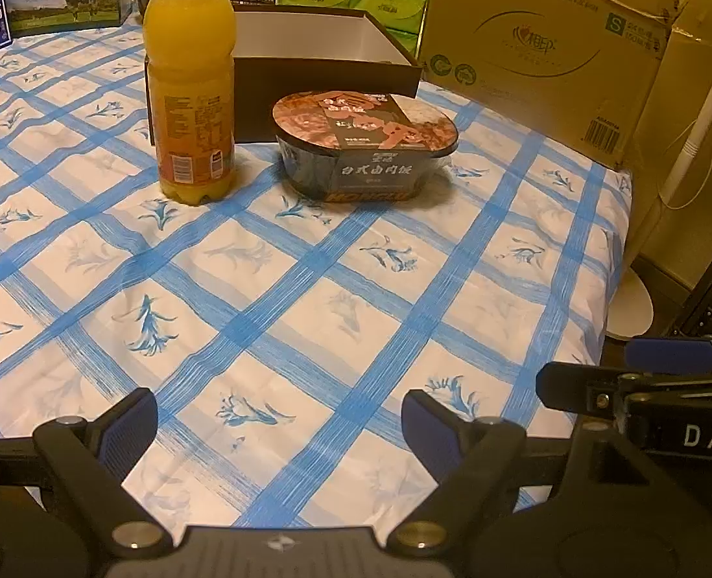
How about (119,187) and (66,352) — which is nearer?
(66,352)

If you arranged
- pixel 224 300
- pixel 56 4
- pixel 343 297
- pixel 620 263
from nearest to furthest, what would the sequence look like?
pixel 224 300, pixel 343 297, pixel 620 263, pixel 56 4

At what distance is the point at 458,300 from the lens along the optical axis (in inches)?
18.45

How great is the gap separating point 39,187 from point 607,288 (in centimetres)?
68.6

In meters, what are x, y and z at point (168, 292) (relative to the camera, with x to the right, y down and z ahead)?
(-0.165, 0.003, 0.405)

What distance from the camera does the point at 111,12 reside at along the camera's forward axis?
81.3cm

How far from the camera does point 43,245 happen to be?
40.9cm

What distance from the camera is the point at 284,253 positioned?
0.466 meters

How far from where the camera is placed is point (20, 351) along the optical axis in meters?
0.327

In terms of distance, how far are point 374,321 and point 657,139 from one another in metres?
1.060

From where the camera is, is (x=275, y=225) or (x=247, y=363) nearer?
(x=247, y=363)

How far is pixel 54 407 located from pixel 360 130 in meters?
0.388

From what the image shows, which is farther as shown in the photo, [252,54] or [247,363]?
[252,54]

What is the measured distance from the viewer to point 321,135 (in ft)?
1.526

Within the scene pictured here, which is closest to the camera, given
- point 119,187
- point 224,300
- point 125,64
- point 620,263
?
point 224,300

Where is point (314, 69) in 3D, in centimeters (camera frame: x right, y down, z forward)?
(-4.3, -25.8, 52.9)

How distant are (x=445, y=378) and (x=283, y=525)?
18.4 cm

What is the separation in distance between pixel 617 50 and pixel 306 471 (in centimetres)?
71.7

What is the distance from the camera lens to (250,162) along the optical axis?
557 millimetres

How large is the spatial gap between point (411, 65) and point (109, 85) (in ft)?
1.542

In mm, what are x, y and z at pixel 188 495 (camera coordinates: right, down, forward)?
(-110, 142, 294)

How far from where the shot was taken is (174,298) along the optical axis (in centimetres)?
40.2

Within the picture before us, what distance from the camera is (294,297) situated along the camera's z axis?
43.2cm
